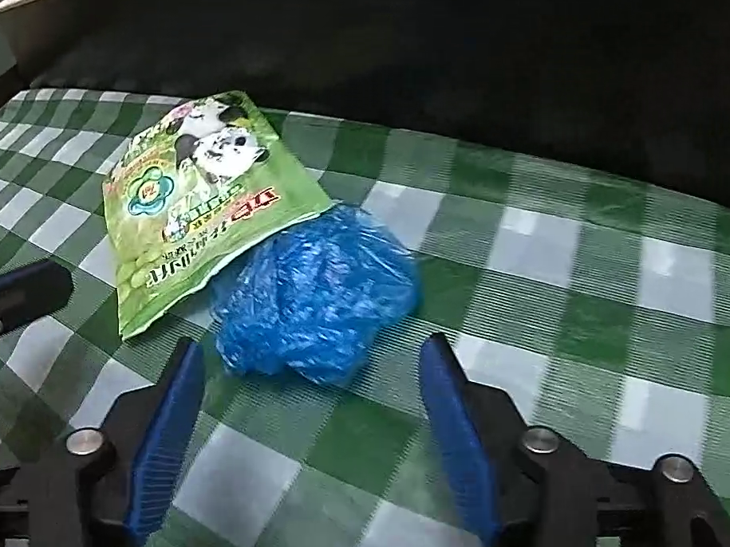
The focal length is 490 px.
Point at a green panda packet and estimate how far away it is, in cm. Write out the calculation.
Position in the image: (206, 182)
Edge pixels: (114, 249), (280, 139)
Apparent span = √((280 - 114)² + (249 - 139)²) = 199 px
Real span ≈ 9.3 cm
Depth = focal length · real span / apparent span = 490 · 9.3 / 199 = 22.9 cm
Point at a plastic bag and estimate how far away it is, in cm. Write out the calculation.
Position in the image: (308, 301)
Edge pixels: (237, 373), (383, 227)
Apparent span = √((383 - 237)² + (373 - 227)²) = 206 px
Real span ≈ 7.1 cm
Depth = focal length · real span / apparent span = 490 · 7.1 / 206 = 16.9 cm
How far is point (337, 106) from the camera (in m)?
0.234
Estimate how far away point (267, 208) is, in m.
0.192
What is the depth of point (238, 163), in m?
0.214
